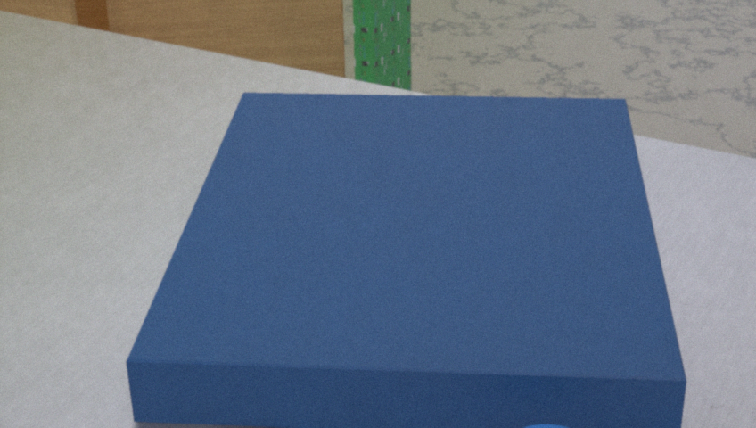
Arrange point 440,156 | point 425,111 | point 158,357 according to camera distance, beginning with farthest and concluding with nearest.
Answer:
1. point 425,111
2. point 440,156
3. point 158,357

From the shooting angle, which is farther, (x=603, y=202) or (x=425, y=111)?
(x=425, y=111)

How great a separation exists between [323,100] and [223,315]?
0.21 meters

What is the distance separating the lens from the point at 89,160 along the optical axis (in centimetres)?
67.9

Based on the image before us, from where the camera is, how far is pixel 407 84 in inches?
80.05

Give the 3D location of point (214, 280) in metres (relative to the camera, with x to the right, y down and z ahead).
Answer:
(-0.065, 0.027, 0.516)

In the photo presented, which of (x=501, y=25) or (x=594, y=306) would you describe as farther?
(x=501, y=25)

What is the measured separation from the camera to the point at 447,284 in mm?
510

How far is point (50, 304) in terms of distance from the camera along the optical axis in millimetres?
555

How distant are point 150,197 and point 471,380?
242mm

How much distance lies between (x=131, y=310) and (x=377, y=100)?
7.42 inches

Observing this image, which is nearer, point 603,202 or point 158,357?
point 158,357

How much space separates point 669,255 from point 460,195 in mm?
99

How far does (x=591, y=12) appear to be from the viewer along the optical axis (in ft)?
10.88

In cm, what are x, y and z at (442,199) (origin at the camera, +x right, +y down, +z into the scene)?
(2.9, -0.7, 57.3)

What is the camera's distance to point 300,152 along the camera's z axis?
2.026 feet

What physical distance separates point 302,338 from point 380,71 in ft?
4.87

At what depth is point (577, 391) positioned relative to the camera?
45.9 cm

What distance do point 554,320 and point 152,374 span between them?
0.15m

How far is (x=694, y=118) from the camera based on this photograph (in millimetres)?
2733

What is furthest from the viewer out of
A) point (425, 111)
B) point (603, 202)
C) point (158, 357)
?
point (425, 111)

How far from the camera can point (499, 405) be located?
464mm

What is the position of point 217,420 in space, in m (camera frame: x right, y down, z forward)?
(-0.059, 0.076, 0.478)
